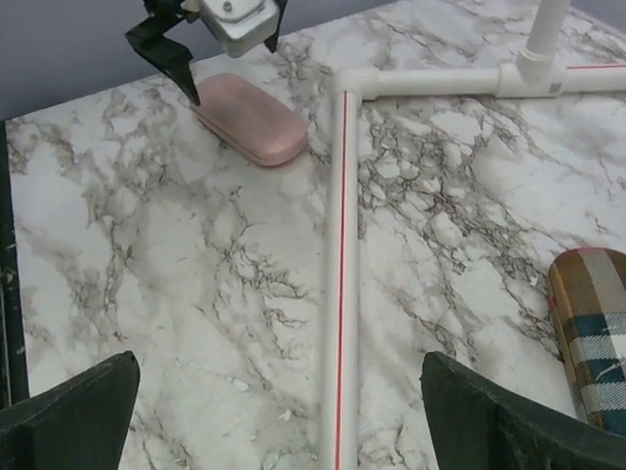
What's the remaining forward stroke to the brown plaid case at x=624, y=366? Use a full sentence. The forward offset of the brown plaid case at x=624, y=366 from the gripper's fingertips along the approach axis is 0.081 m.
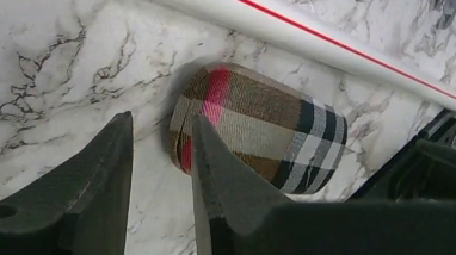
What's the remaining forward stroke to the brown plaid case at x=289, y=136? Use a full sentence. The forward offset of the brown plaid case at x=289, y=136 from the gripper's fingertips along the approach axis is 0.052 m.
